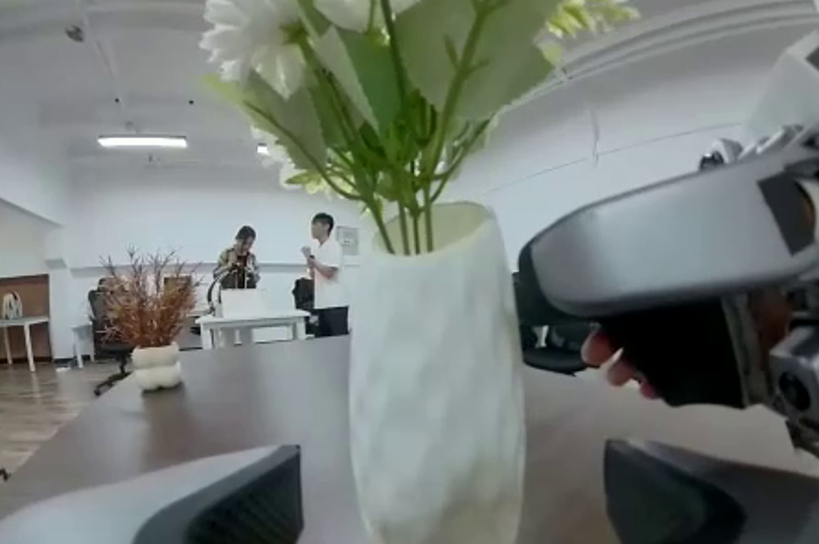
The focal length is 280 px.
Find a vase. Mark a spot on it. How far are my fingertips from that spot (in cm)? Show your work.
Where the fingertips would meet: pixel (470, 437), depth ~ 11.0 cm
Vase: pixel (438, 436), depth ~ 8.4 cm
Ahead = object depth - fingertip depth = 8.4 - 11.0 = -2.6 cm
Right of the fingertips ~ -1.2 cm
Down from the fingertips ~ -1.3 cm
Total distance = sqrt(ahead**2 + right**2 + down**2) = sqrt((-2.6)**2 + (-1.2)**2 + (-1.3)**2) = 3.1 cm
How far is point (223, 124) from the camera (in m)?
2.68
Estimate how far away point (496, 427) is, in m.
0.09
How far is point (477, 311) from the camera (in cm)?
8.4
